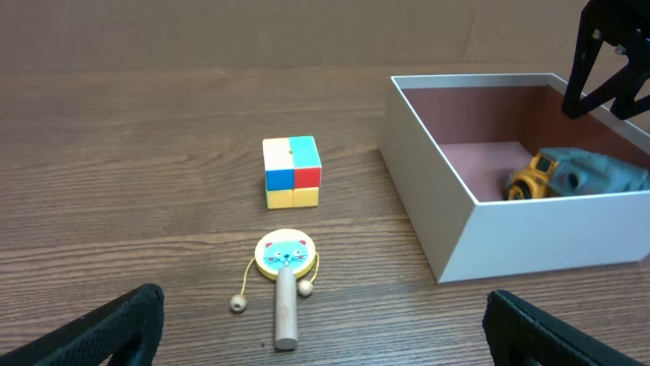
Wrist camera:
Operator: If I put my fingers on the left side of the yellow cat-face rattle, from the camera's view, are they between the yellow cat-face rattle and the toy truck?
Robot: no
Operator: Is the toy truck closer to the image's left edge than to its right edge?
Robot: no
